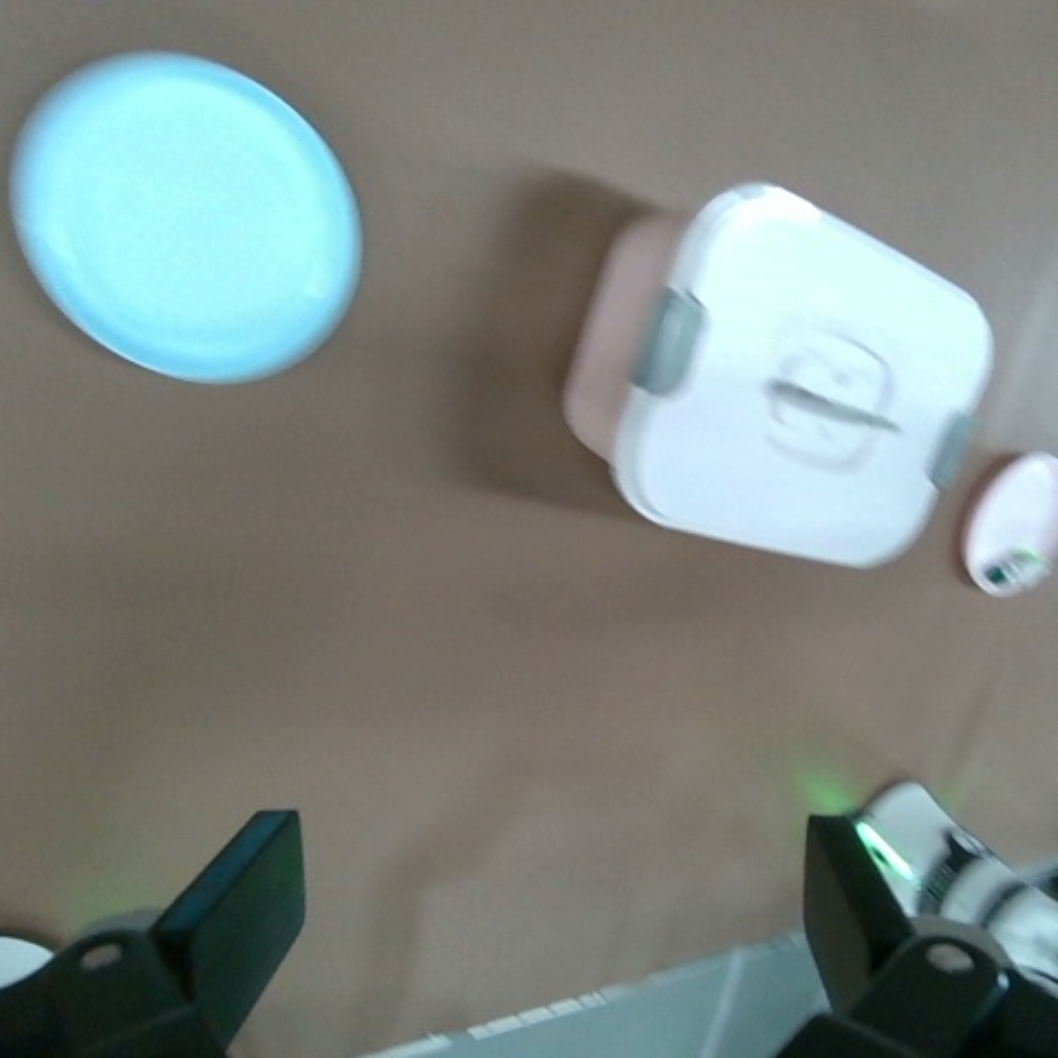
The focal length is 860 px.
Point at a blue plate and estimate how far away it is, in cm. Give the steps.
Pixel: (186, 214)
Edge pixels: (78, 325), (291, 111)
Size in the image = sqrt((291 - 78)**2 + (325 - 111)**2) = 302 px
Actual size ~ 18.4 cm
Distance from the camera = focal length * actual size / size in the image = 860 * 18.4 / 302 = 52.4 cm
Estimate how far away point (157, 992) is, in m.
0.096
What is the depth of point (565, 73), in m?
0.612
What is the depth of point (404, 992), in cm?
86.0
